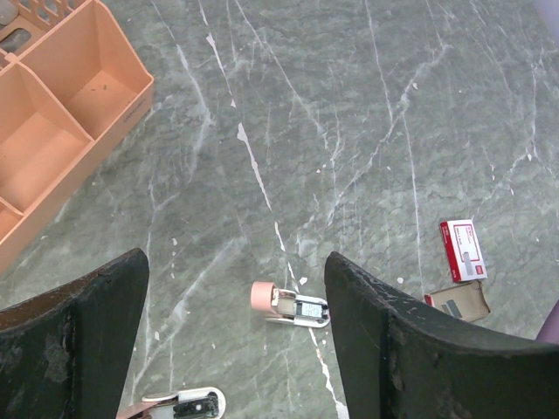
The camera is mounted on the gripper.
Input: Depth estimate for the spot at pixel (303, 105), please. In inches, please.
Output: About 17.3 inches from the camera.
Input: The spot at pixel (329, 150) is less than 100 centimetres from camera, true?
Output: yes
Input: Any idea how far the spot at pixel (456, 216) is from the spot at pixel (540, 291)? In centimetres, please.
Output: Approximately 13.8 centimetres.
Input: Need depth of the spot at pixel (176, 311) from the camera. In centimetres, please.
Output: Its depth is about 32.0 centimetres.
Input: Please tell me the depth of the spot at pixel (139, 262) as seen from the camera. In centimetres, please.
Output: About 13.2 centimetres.
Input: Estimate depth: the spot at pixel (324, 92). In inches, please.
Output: That's 17.9 inches.
